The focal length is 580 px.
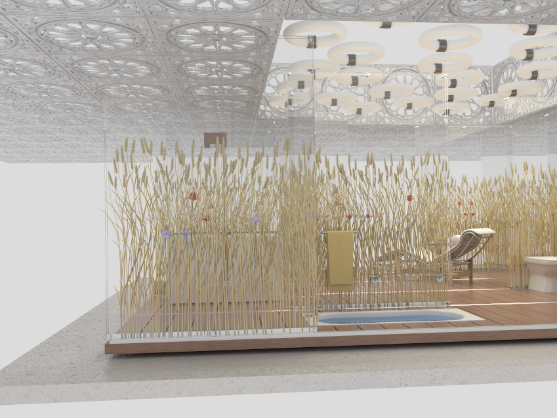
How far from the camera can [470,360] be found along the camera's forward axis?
15.4ft

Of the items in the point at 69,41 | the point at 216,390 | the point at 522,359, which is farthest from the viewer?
the point at 69,41

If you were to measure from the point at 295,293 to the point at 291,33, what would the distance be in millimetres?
2913

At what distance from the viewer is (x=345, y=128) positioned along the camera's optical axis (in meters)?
6.39

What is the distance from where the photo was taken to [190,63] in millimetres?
5019

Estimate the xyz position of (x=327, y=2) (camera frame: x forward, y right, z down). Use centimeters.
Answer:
(481, 41, -171)

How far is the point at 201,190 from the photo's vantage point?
16.4 feet

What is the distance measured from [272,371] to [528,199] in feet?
16.4

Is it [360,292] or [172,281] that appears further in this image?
[360,292]

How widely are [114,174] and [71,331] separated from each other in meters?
2.19

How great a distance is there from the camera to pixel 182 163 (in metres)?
5.00

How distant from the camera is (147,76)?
499 cm

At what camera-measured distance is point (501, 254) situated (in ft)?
34.1

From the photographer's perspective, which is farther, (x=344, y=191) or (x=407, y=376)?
(x=344, y=191)

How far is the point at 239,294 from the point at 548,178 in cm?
508

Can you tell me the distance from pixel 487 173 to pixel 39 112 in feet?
25.6

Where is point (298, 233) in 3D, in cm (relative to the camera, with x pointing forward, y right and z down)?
(507, 18, 21)

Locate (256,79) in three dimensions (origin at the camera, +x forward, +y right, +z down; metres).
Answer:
(5.06, -0.19, -1.13)

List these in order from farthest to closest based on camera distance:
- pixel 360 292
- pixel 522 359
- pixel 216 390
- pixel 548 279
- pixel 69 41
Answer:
pixel 548 279 > pixel 360 292 > pixel 69 41 > pixel 522 359 > pixel 216 390

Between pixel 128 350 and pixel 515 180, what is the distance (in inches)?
219

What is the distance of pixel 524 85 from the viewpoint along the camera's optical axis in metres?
9.10

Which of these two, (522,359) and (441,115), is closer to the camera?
(522,359)

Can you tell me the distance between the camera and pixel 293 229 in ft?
16.6
